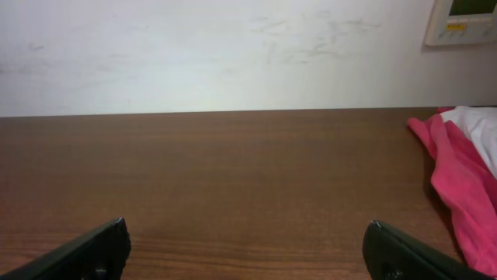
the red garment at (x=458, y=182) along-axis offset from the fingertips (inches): 8.6
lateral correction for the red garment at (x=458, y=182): right
